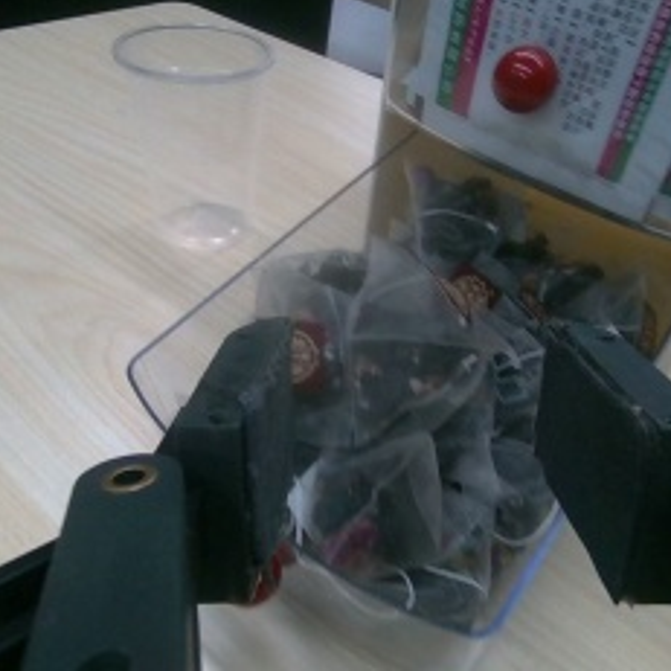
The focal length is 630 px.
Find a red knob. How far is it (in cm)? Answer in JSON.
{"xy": [524, 74], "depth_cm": 16.7}
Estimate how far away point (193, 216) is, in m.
0.31
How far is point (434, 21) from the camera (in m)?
0.19
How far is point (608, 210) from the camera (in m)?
0.18
